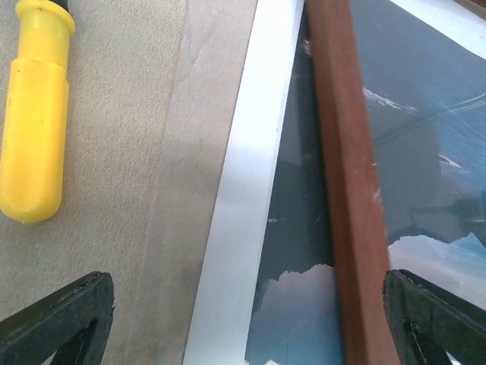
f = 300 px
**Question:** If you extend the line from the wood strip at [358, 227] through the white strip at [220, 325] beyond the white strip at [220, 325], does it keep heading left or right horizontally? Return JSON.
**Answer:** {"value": "left"}

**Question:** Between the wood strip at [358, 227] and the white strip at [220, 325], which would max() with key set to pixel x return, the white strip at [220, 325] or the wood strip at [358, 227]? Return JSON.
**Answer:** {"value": "the wood strip"}

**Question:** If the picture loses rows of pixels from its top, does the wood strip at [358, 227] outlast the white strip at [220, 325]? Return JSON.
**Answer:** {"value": "no"}

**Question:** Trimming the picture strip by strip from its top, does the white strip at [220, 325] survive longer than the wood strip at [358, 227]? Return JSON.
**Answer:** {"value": "yes"}

